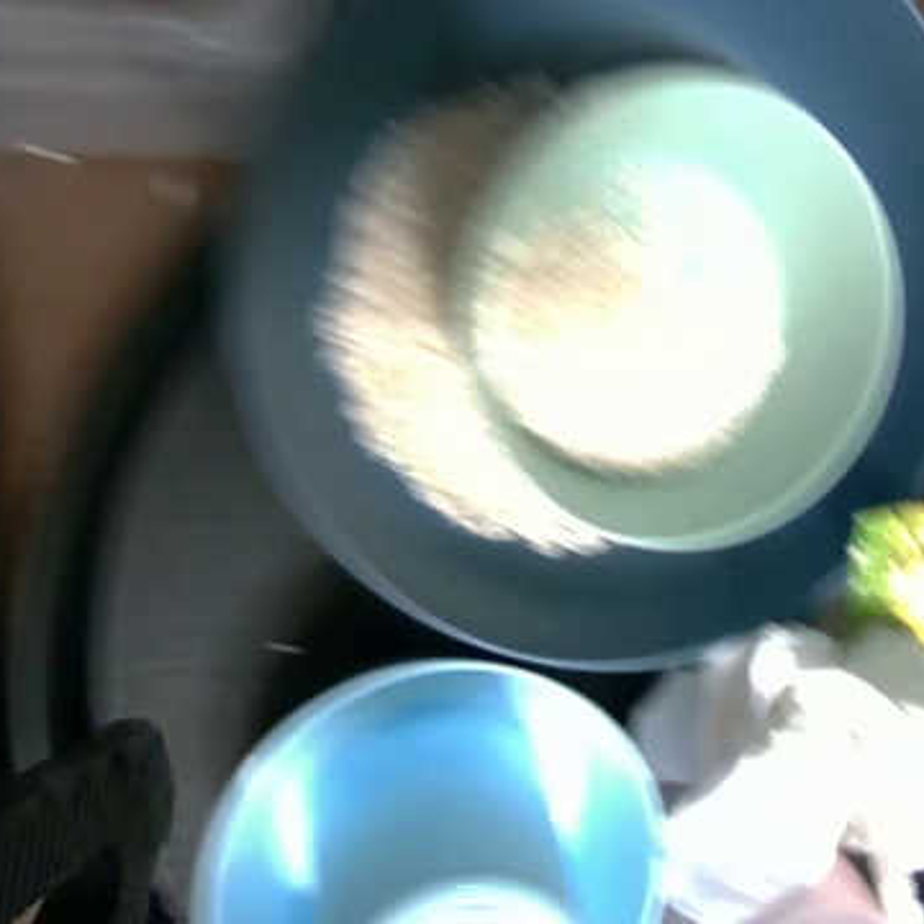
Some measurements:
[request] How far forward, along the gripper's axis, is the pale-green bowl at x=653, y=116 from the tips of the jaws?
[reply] About 16.1 cm
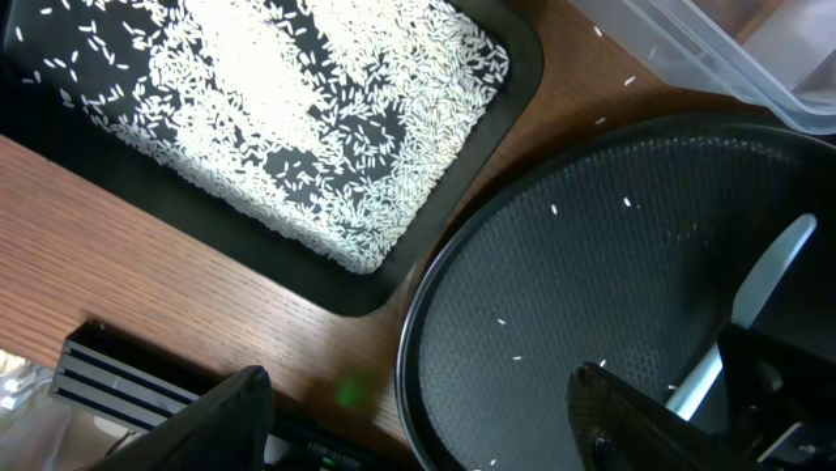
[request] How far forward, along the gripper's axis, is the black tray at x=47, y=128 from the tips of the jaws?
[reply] About 17.0 cm
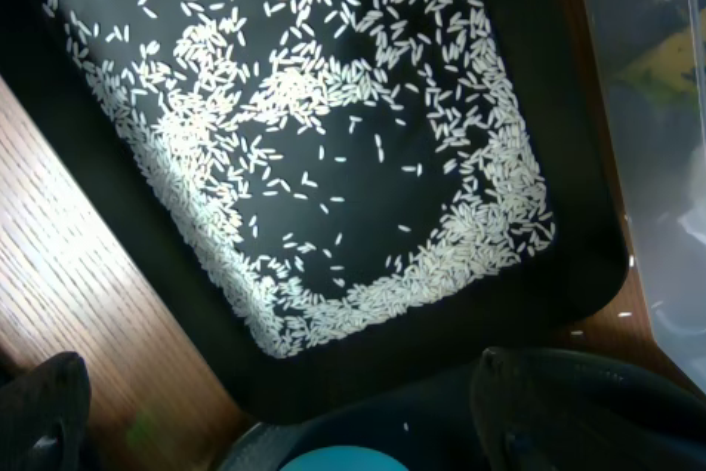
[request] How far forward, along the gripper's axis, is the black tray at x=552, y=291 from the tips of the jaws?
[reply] About 11.6 cm
